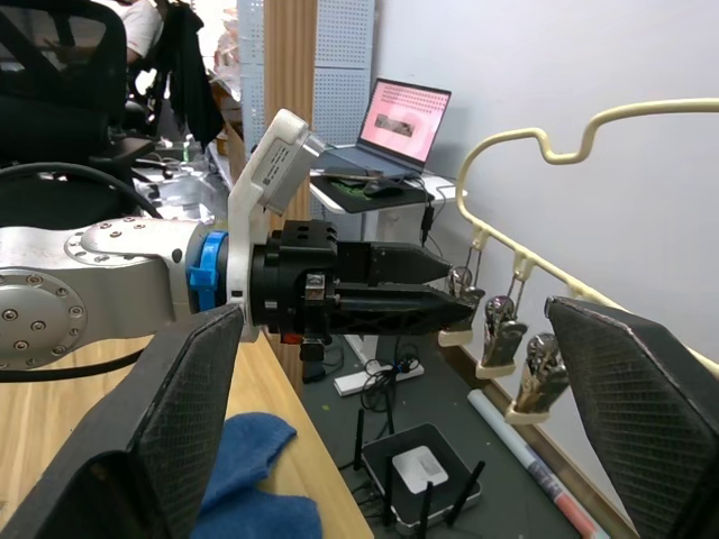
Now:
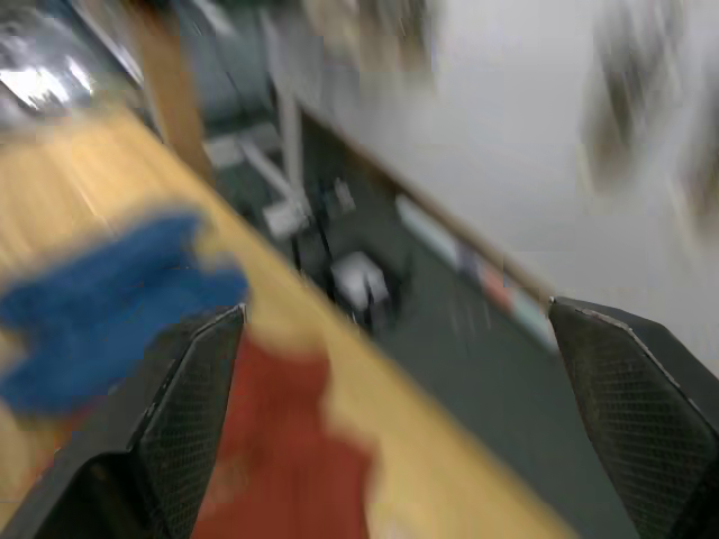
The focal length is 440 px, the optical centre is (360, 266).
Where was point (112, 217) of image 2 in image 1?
hidden
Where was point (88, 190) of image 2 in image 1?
hidden
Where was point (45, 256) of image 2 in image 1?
hidden
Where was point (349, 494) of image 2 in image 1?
out of view
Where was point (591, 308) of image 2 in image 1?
on the gripper
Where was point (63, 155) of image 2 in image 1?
hidden
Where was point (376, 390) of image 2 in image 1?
out of view
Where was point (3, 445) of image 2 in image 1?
out of view
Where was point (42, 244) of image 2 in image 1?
hidden
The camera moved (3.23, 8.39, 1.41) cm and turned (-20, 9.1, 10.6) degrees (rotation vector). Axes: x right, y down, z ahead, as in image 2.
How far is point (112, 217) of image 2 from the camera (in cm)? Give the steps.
Same point in image 1: hidden, so can't triangulate
Estimated depth ≈ 46.0 cm
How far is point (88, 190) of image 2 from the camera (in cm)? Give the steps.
Same point in image 1: hidden, so can't triangulate
Estimated depth ≈ 49.2 cm
